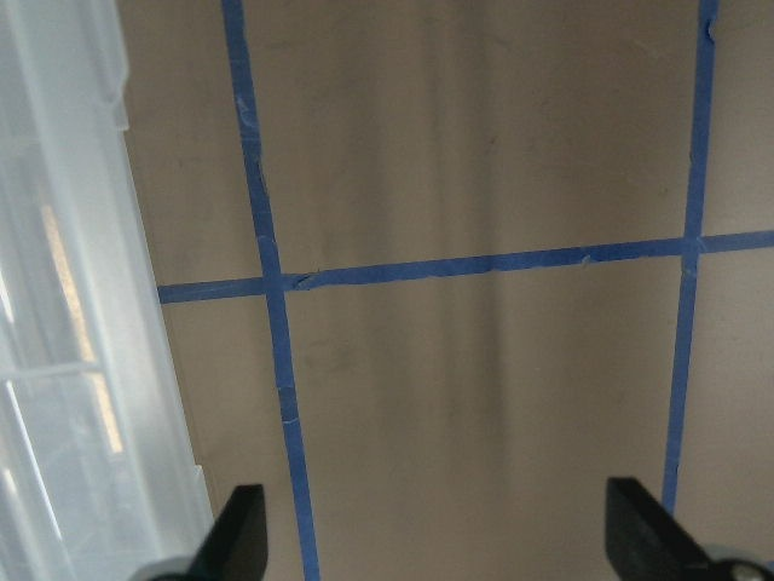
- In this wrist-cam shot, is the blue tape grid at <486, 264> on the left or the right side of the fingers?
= right
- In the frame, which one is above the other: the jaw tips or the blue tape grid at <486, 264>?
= the blue tape grid at <486, 264>
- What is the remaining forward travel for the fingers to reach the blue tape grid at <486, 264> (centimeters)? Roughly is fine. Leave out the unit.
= 16
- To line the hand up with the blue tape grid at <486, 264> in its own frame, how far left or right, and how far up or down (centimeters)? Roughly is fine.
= right: 4, then up: 5
